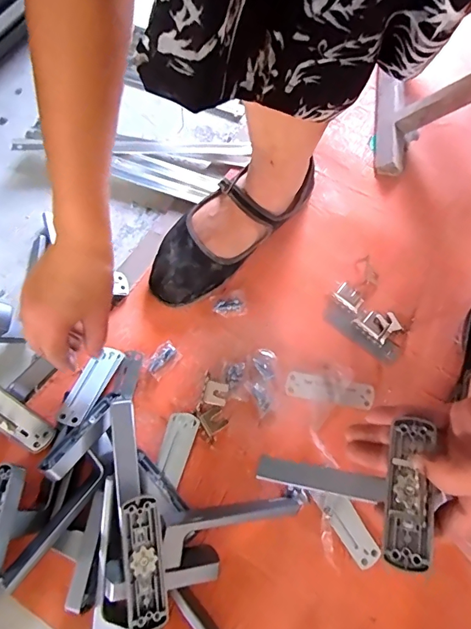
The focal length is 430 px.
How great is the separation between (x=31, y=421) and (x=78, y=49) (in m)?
0.339

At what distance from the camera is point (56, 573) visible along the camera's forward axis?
1.296 feet

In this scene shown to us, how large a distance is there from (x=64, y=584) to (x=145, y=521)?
0.384 feet

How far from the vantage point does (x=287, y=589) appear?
0.403m

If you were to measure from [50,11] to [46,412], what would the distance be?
1.198 feet

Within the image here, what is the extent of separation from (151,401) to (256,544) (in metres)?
0.179

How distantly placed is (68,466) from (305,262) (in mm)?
343

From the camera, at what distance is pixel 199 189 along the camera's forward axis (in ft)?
1.993

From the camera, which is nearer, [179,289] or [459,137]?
[179,289]

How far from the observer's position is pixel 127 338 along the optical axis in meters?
0.492

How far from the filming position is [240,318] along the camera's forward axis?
50.1 centimetres

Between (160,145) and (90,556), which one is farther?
(160,145)

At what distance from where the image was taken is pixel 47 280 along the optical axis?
1.190 ft

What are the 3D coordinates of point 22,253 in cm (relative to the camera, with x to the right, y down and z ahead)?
(-27.2, -7.8, 54.5)

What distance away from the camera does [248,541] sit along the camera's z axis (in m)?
0.417

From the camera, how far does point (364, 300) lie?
1.688 feet

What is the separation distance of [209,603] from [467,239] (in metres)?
0.521

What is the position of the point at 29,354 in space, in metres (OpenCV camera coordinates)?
(-0.240, 0.047, 0.496)

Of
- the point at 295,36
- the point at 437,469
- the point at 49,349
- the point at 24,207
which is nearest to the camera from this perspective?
the point at 295,36

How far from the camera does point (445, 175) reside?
23.79 inches

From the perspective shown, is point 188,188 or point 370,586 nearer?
point 370,586

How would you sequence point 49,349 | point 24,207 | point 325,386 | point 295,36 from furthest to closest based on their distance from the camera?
point 24,207 > point 325,386 > point 49,349 > point 295,36

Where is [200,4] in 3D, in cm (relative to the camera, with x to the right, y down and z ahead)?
(-1.4, -12.6, 17.4)
